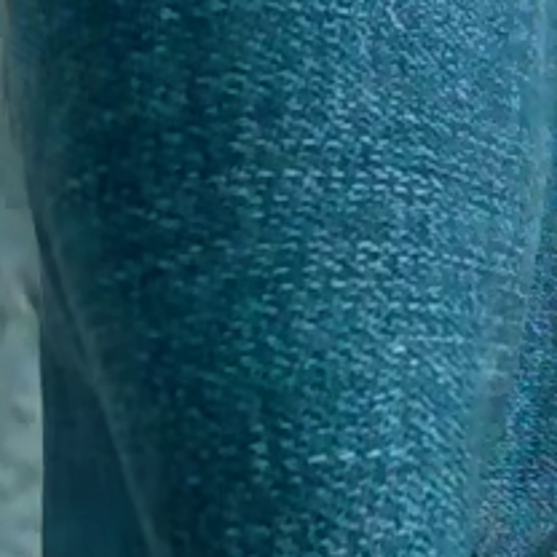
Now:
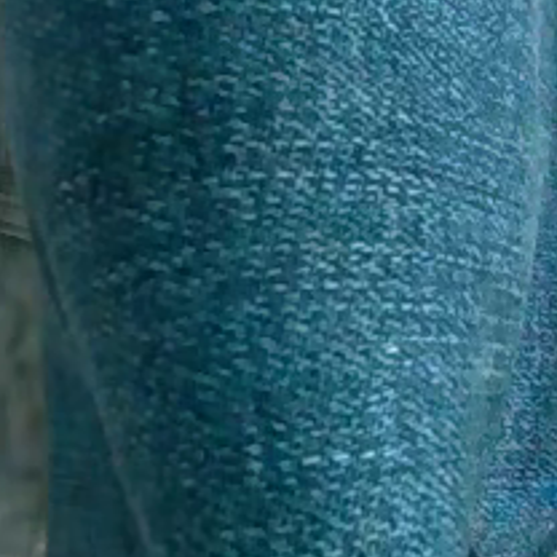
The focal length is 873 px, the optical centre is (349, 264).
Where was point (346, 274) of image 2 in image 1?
moved
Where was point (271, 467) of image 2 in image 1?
moved
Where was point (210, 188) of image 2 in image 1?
moved
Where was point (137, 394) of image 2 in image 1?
on the gripper
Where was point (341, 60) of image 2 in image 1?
moved
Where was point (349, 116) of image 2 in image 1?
moved
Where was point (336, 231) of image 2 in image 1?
moved
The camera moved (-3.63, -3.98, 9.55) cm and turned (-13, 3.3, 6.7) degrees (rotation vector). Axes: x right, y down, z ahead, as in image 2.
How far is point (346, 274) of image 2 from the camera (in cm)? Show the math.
Match in image 1: it moved, so can't triangulate
Depth ≈ 7.2 cm
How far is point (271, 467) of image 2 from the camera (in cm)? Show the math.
Match in image 1: it moved, so can't triangulate
Depth ≈ 6.7 cm
